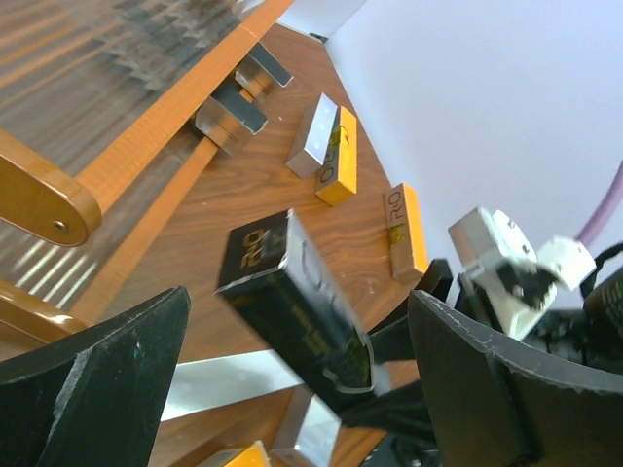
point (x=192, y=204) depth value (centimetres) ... 40.9
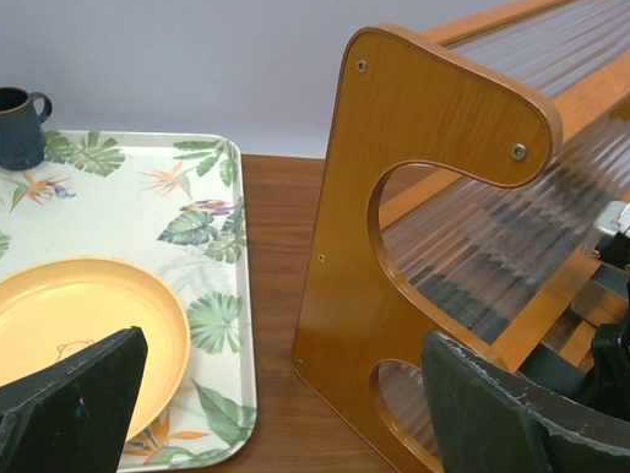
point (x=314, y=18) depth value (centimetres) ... 58.9
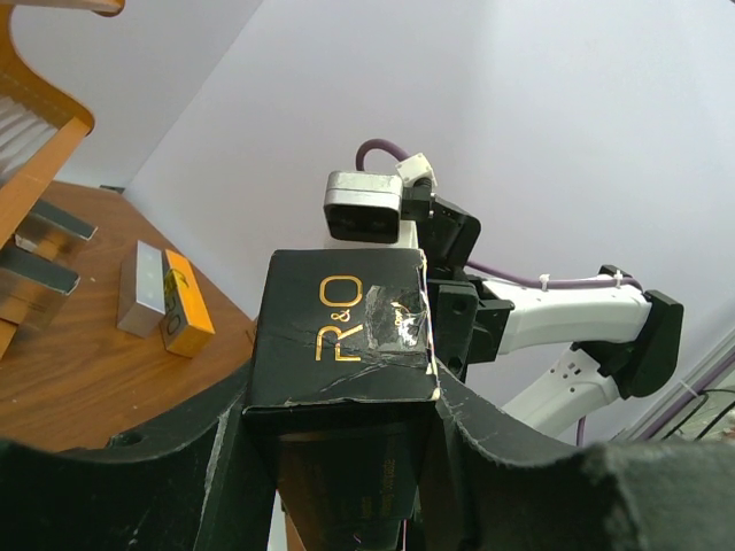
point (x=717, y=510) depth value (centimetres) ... 3.1
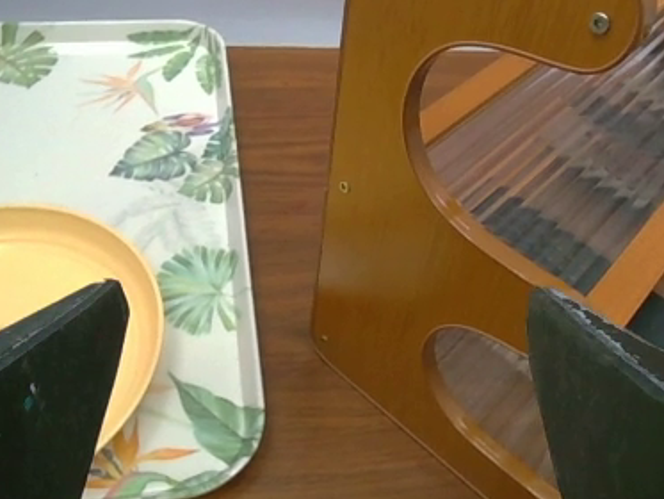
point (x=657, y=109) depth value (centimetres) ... 52.2
